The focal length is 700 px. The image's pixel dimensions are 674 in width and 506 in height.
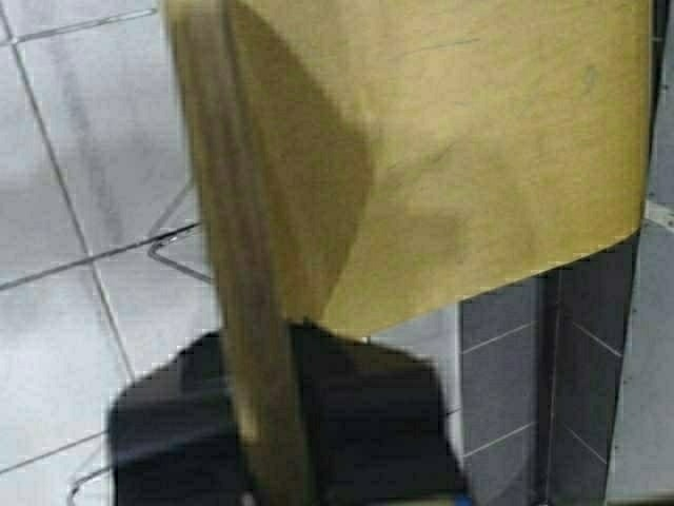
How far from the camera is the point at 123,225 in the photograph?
83.0 cm

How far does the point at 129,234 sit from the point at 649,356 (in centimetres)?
74.2

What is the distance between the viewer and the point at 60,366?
2.896ft

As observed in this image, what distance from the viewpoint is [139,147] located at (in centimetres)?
80.3

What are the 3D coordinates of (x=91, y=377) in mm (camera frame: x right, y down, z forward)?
(-318, 135, 904)

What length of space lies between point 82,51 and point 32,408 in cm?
45.0

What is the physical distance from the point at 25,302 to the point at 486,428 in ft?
2.60

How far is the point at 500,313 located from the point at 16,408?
74.0cm

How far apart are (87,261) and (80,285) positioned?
32 mm

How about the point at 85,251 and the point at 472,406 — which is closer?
the point at 85,251

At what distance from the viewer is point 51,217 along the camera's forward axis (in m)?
0.80

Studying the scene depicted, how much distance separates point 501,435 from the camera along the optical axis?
1266 mm

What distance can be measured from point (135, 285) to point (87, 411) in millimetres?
194

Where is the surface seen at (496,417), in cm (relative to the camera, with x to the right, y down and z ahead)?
(28.5, 25.8, 124.5)

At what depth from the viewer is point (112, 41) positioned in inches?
29.58

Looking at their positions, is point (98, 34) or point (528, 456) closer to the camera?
point (98, 34)

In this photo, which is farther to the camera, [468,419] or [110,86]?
[468,419]

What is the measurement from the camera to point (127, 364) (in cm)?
91.6

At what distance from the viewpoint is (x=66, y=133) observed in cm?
76.6

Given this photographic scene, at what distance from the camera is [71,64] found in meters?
0.74

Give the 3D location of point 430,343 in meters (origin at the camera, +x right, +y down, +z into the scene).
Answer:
(0.147, 0.110, 1.104)
